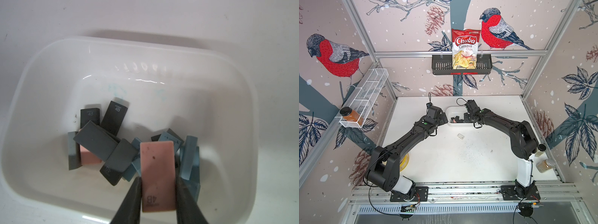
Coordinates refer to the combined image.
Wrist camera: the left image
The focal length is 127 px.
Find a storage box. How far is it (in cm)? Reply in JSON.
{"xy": [40, 82], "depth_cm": 15.1}
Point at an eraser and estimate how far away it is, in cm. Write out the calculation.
Pixel: (157, 159)
Edges: (141, 177), (175, 175)
Span in pixels = sqrt((175 - 141)^2 + (177 - 175)^2) = 34 px
Actual span: about 2.4 cm
Distance from the camera = focal length * actual span / span in pixels = 127 * 2.4 / 34 = 9.0 cm
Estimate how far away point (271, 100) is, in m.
0.18
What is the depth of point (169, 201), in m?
0.09
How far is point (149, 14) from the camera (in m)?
0.22
